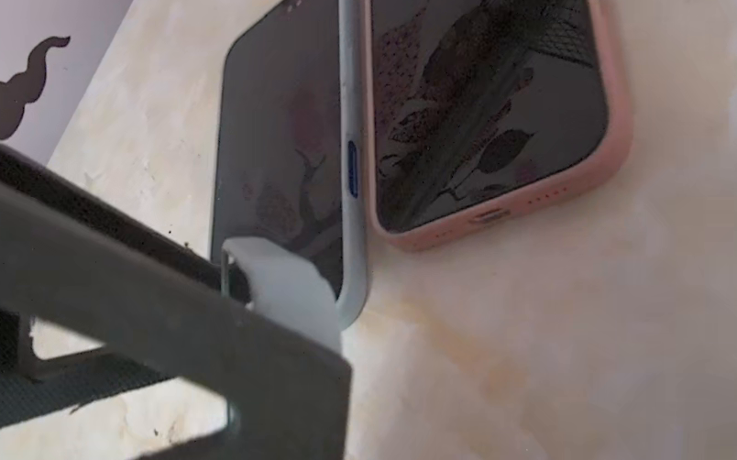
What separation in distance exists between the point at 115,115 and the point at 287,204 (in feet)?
0.721

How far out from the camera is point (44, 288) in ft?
0.200

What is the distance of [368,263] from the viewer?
20.8 centimetres

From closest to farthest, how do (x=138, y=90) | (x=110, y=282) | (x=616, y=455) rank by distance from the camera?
(x=110, y=282)
(x=616, y=455)
(x=138, y=90)

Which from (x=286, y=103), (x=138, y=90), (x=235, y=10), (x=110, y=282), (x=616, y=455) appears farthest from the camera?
(x=138, y=90)

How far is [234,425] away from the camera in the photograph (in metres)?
0.072

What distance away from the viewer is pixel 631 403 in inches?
5.66

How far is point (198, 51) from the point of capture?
347mm

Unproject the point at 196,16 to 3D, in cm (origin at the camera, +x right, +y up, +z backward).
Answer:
(-10.2, 11.4, -36.3)

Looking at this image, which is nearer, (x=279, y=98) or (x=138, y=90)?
(x=279, y=98)

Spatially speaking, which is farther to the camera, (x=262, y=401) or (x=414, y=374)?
(x=414, y=374)

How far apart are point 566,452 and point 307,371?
95 millimetres

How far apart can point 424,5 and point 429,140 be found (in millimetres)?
50

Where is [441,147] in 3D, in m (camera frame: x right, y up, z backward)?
(0.020, 0.022, -0.195)

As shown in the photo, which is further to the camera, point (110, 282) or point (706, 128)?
point (706, 128)

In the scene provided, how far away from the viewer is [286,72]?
261 mm

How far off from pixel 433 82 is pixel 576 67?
0.150ft

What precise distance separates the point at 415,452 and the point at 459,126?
0.089 metres

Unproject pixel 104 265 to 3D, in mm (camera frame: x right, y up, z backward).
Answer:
(-29, -4, -65)

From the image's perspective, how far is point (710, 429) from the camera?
0.134m

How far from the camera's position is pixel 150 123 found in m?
0.355

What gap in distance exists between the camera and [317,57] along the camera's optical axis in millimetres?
250

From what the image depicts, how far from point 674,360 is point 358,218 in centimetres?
10.1
